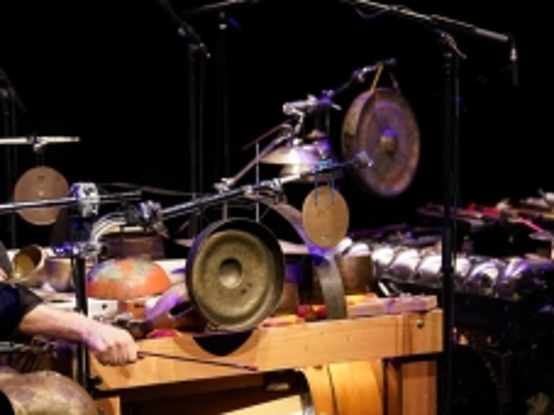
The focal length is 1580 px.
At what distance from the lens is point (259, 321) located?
5178mm

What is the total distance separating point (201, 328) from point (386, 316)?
73cm

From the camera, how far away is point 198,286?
5060 mm

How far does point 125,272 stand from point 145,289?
0.09 metres

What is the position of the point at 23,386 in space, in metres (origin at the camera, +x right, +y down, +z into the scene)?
(-0.70, 0.50, 4.34)

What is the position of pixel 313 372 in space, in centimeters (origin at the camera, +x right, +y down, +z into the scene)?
(15, 68, 651)

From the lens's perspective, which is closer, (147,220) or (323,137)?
(147,220)

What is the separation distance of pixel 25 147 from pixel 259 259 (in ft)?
9.03

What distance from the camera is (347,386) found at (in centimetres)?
660

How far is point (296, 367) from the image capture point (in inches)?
211

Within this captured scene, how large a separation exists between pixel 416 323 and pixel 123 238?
4.31ft

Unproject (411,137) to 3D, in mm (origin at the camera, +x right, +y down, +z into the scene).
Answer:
(501, -258, 5926)

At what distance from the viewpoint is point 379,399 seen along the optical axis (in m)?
6.66

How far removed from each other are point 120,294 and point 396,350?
1.01 metres

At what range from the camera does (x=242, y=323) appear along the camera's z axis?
5.15 metres

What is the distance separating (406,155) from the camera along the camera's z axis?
5921 mm

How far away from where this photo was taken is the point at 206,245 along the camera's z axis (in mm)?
5065

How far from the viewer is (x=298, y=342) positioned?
536 cm

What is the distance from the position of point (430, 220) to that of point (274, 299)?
3.58 m
